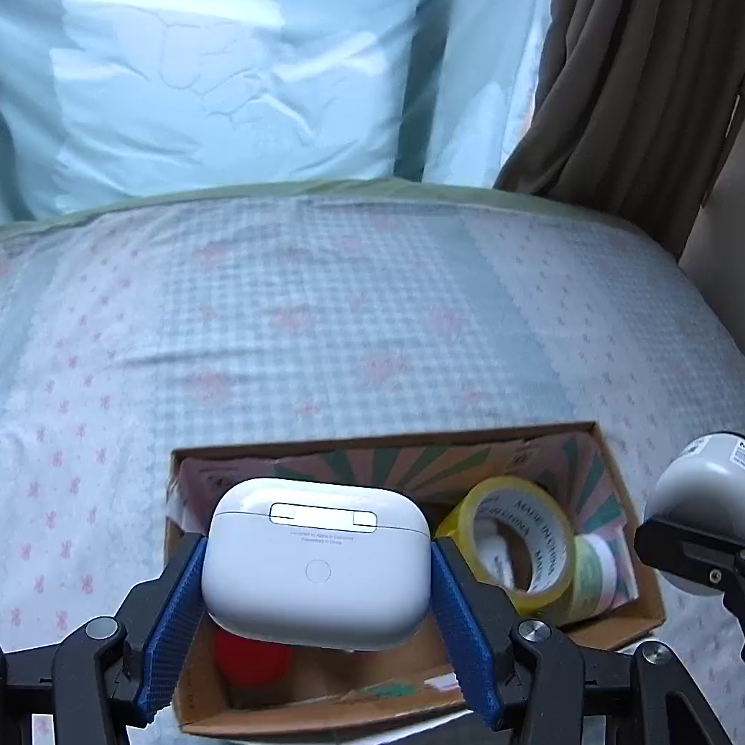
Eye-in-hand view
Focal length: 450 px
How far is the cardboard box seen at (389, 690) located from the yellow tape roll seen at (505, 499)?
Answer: The estimated distance from the yellow tape roll seen at (505, 499) to the cardboard box seen at (389, 690) is 15.3 cm.
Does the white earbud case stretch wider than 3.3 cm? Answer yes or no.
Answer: Yes.
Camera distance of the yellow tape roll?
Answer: The depth at the yellow tape roll is 29.3 cm.
